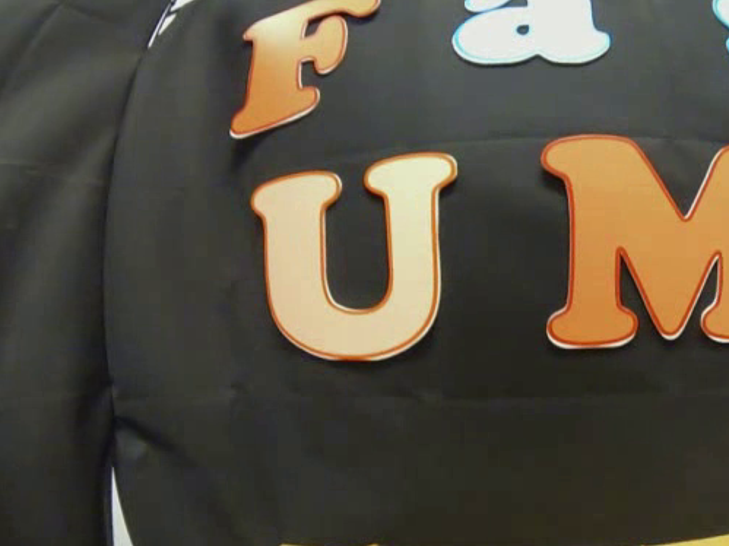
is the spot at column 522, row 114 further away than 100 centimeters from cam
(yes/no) No.
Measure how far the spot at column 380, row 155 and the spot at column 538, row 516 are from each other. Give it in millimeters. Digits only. 623
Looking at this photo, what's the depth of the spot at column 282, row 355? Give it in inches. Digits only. 26.5
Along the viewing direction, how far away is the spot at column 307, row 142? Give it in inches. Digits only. 27.8
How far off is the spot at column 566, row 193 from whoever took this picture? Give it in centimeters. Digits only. 56.9
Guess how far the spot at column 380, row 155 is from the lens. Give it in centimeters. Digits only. 66.3
